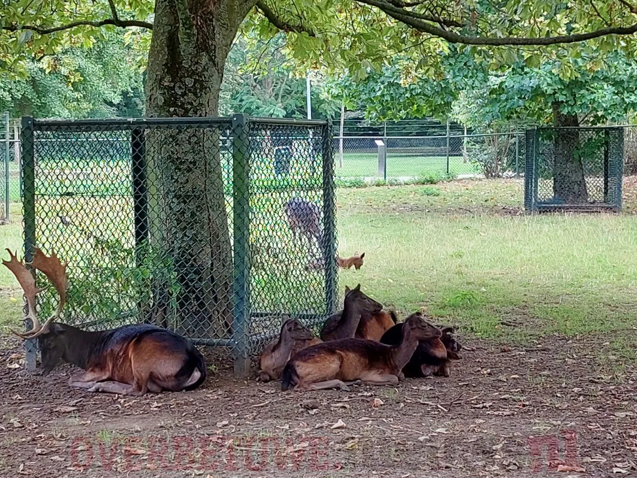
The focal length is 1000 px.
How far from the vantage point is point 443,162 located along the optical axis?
33.0 metres

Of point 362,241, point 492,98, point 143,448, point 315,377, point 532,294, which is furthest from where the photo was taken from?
point 492,98

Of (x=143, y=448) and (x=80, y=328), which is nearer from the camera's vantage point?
(x=143, y=448)

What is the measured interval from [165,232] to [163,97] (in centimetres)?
100

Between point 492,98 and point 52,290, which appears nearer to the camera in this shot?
point 52,290

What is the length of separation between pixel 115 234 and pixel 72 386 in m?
1.12

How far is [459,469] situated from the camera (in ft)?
15.7

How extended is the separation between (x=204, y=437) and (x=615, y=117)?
1443 cm

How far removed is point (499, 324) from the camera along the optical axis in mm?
8739

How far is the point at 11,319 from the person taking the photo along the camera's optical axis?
9.34 metres

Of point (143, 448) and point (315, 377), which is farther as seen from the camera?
point (315, 377)

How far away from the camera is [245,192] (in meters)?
6.67

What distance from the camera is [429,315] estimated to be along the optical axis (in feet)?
30.4

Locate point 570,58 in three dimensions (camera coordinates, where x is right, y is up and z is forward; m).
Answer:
(2.66, 1.91, 10.50)

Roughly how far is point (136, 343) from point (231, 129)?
155cm

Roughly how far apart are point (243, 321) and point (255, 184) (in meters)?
0.94

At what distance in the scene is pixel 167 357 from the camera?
21.3 feet

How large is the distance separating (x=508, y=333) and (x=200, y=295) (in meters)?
2.73

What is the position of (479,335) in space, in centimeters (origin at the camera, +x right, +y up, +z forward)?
(135, -81, 834)

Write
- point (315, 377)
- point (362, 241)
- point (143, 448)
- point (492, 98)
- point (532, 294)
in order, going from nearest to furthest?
point (143, 448), point (315, 377), point (532, 294), point (362, 241), point (492, 98)

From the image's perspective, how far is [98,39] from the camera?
11.1 meters

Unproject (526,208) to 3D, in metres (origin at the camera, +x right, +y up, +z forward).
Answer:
(4.04, 0.59, 19.30)

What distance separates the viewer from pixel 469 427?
5.54 meters
